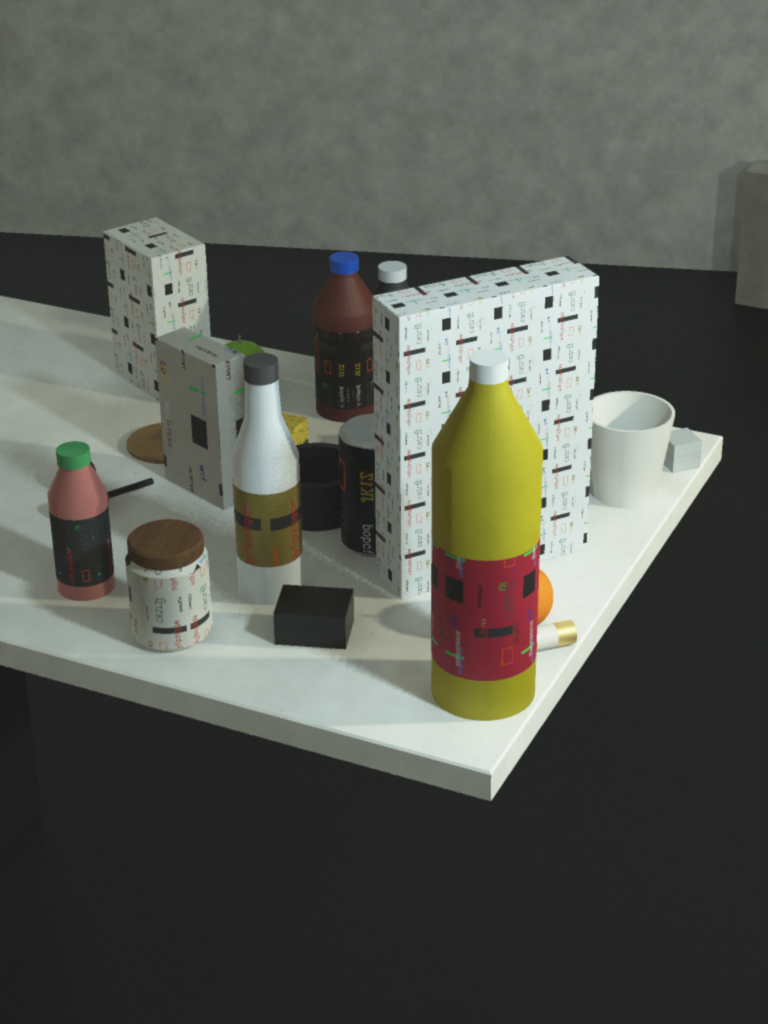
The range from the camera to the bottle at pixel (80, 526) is 177 cm.
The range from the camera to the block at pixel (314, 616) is 172 cm.
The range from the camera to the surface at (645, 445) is 190 cm.
